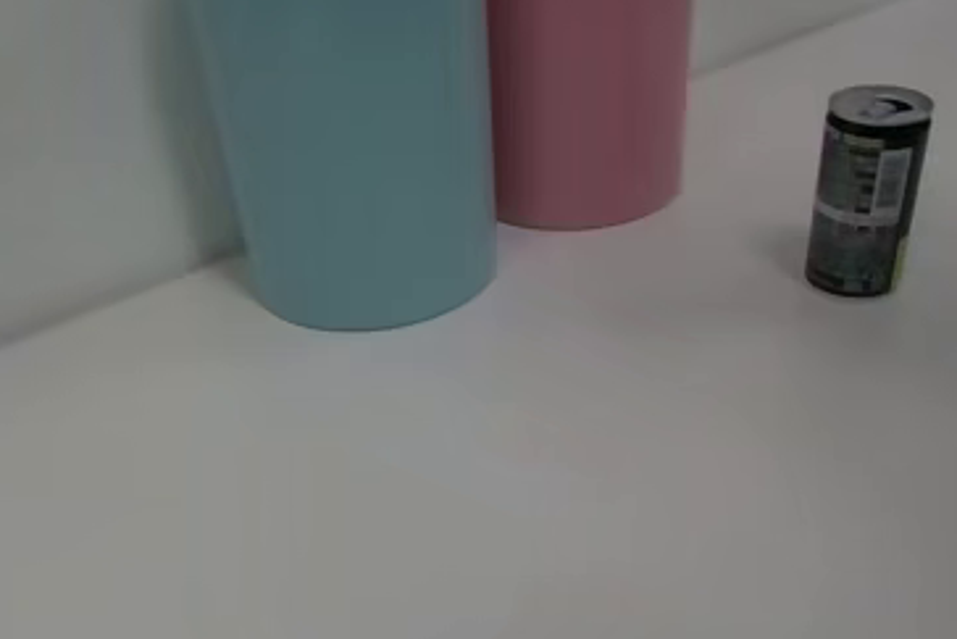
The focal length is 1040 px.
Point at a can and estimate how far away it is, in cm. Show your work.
Location: (871, 151)
Opposite edges: (853, 296), (883, 88)
Apparent span = √((883 - 853)² + (296 - 88)²) = 210 px
True span ≈ 10.8 cm
Depth = focal length · true span / apparent span = 1040 · 10.8 / 210 = 53.5 cm
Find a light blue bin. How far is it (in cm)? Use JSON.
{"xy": [343, 40], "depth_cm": 46.3}
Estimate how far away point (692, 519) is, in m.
0.423
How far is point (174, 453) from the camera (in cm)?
47.4
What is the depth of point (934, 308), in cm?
54.6
